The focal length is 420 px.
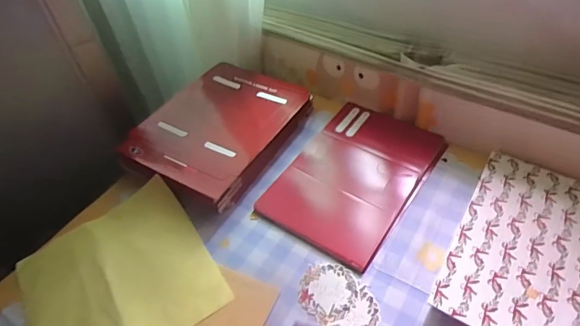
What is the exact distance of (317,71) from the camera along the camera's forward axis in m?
0.728

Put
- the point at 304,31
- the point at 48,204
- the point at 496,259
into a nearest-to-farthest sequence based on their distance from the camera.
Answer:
the point at 496,259
the point at 304,31
the point at 48,204

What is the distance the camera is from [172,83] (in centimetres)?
103.9

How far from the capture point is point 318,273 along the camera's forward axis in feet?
1.724

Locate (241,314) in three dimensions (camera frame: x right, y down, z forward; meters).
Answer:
(-0.055, 0.174, 0.499)

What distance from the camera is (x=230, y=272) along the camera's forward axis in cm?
53.5

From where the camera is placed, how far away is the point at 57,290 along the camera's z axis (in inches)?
20.99

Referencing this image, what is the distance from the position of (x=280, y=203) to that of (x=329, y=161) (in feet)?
0.363

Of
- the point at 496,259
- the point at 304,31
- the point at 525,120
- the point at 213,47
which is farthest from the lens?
the point at 213,47

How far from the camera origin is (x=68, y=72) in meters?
0.702

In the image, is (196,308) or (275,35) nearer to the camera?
(196,308)

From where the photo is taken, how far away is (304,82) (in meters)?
0.772

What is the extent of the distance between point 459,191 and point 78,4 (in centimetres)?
61.3

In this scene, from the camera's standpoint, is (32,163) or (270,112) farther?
(32,163)

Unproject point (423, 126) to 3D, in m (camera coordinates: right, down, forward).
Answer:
(0.222, -0.061, 0.672)

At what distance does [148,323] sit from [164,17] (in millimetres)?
617

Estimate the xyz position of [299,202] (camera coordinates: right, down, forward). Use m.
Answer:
(0.016, 0.060, 0.655)

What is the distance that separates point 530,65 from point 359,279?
402 mm

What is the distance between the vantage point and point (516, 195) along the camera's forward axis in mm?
546

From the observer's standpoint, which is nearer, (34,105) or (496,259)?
(496,259)

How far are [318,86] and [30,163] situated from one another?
587 millimetres

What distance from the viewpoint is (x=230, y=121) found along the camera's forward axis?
71.7cm

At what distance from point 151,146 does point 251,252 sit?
23.7 centimetres
